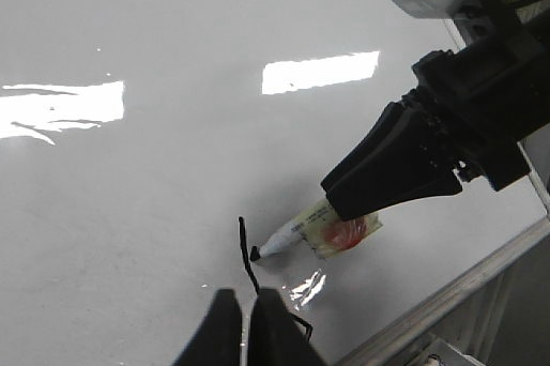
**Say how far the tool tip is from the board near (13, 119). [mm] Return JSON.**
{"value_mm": 210}

